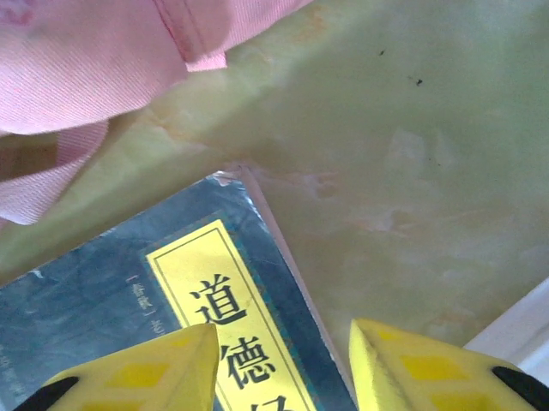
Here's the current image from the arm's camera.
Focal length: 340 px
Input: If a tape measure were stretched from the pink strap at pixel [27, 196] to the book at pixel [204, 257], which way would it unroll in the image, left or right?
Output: right
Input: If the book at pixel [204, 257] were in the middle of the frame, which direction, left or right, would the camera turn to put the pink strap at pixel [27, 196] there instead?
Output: left
